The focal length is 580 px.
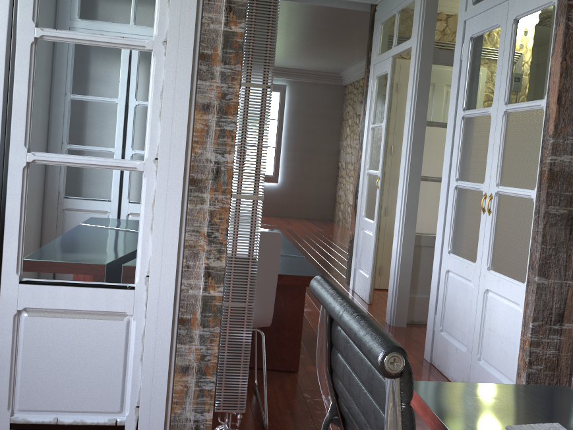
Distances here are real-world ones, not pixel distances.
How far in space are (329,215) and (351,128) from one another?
200cm

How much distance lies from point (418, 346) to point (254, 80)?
2.69 m

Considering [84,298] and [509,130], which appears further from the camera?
[509,130]

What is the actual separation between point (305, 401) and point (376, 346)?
2.43 meters

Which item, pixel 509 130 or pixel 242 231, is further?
pixel 509 130

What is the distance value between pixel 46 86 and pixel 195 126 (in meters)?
0.53

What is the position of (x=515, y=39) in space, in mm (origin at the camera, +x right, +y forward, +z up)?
(1200, 3020, 919)

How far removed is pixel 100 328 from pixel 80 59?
0.97 m

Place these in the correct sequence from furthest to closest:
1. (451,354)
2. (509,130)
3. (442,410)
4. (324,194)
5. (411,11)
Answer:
(324,194), (411,11), (451,354), (509,130), (442,410)

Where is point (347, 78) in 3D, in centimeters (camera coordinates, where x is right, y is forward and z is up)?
(121, 1137, 269)

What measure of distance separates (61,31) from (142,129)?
431mm

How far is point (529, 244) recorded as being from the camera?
280 cm

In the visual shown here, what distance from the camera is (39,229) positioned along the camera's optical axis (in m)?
2.07

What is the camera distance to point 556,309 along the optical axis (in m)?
2.25

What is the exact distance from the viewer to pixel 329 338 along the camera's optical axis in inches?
44.1

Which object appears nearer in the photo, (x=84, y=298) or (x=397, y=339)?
(x=84, y=298)

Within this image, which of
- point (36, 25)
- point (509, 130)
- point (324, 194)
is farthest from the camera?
point (324, 194)

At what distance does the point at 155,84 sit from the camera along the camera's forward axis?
6.74 feet

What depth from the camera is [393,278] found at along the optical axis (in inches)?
180

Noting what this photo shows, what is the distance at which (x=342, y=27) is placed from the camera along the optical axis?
7.59 meters

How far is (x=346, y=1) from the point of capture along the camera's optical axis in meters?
5.78

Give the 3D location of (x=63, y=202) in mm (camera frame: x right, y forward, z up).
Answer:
(-792, 2070, 44)

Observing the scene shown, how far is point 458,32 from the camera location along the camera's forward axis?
366 centimetres
